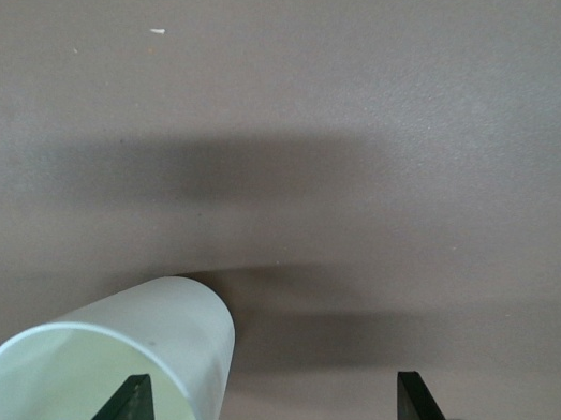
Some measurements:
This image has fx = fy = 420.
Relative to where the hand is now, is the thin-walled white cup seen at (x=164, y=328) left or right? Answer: left
